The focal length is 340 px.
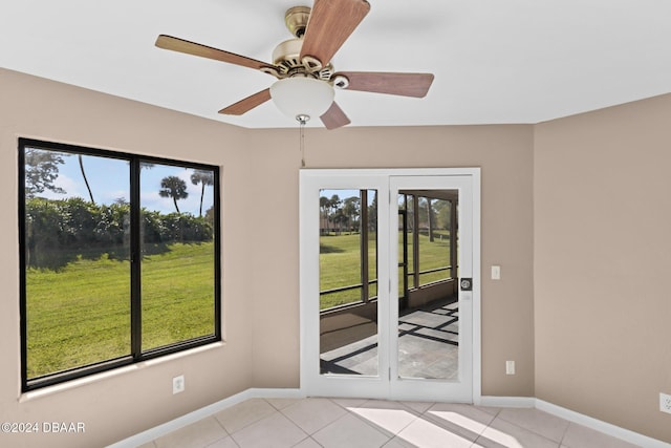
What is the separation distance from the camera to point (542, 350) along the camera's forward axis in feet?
9.23

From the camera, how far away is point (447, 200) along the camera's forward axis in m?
2.95

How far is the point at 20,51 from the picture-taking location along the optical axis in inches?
68.4

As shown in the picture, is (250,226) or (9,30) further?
(250,226)

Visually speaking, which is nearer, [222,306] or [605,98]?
[605,98]

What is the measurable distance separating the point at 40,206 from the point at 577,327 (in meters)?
3.82

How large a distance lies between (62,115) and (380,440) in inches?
117

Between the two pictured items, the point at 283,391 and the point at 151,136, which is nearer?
the point at 151,136

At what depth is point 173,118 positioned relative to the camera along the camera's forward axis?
2600 millimetres

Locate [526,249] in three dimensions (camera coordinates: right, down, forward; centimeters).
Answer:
(159, 21, 286)

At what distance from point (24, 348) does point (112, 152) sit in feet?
4.33

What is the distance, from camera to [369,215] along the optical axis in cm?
299

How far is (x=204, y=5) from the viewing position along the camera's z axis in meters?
1.37

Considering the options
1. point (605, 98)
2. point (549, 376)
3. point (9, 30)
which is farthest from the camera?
point (549, 376)

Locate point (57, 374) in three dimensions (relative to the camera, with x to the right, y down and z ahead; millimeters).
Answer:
(-1763, 949, 2176)

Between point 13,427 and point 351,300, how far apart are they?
2304mm

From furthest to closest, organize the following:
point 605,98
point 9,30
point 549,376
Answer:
point 549,376 > point 605,98 > point 9,30

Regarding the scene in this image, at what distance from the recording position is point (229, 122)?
2.87 metres

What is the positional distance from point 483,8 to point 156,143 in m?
2.24

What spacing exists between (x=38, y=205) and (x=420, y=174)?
2.70 m

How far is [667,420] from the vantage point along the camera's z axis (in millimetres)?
2270

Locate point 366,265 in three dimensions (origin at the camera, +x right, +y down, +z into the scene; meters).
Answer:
(0.27, 0.37, 2.99)

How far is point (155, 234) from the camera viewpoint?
2.61m
